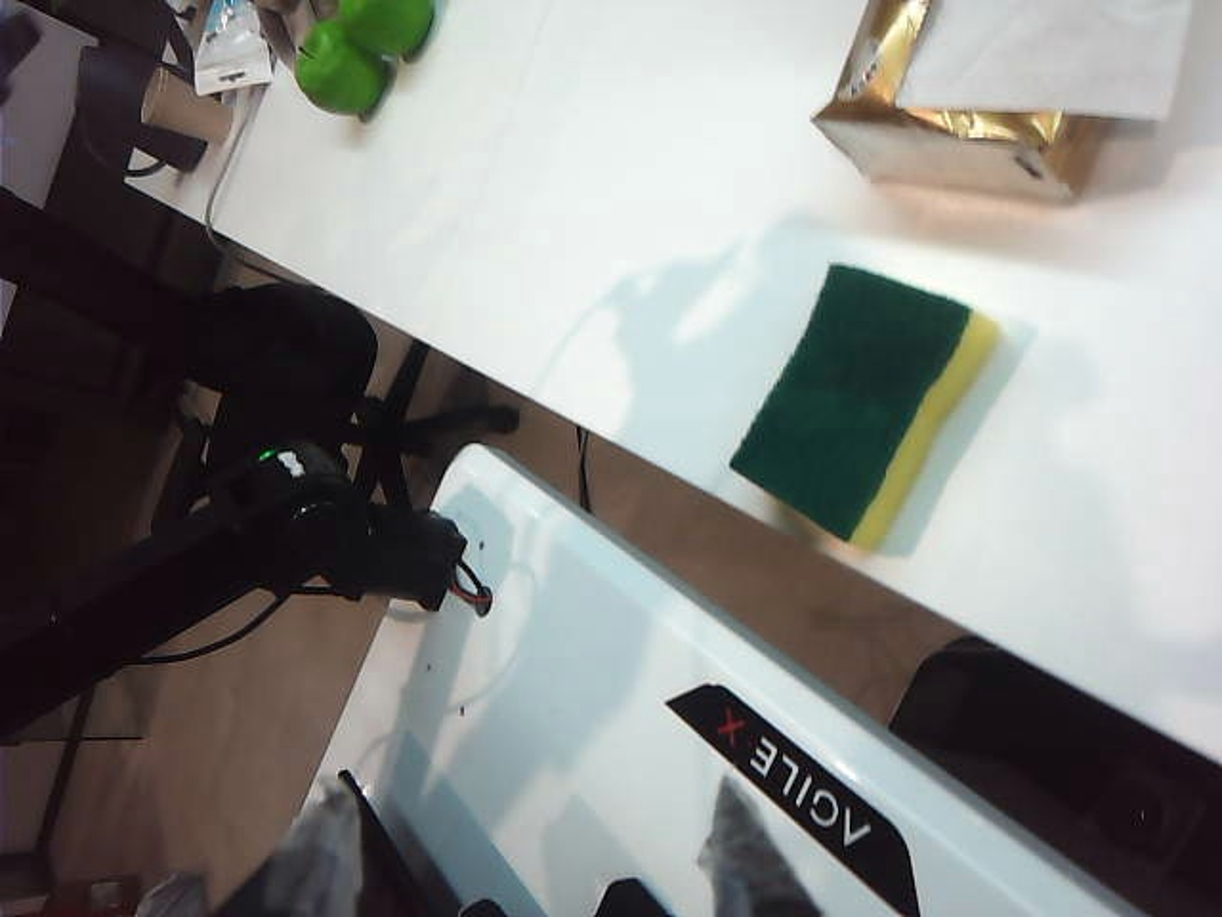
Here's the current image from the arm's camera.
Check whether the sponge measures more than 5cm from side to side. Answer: Yep.
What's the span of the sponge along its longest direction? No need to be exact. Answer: Around 10cm.
